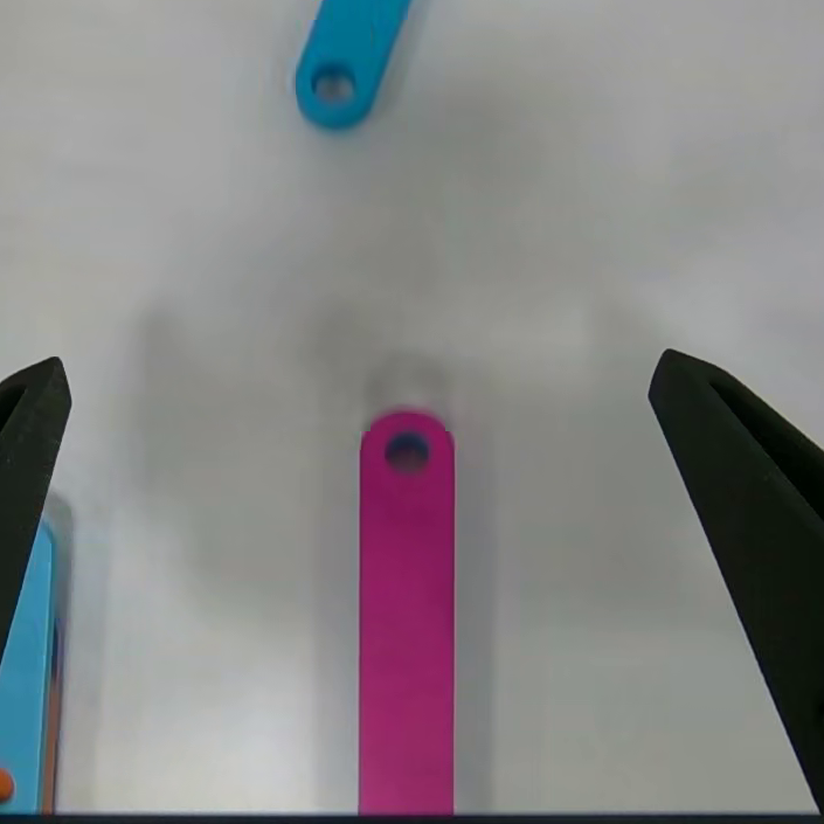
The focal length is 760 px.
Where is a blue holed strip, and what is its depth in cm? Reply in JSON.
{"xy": [366, 42], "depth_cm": 16.6}
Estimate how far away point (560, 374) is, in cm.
16.8
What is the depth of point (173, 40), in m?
0.177
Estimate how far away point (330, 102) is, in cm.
17.0
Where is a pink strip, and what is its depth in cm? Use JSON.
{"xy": [407, 506], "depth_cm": 15.8}
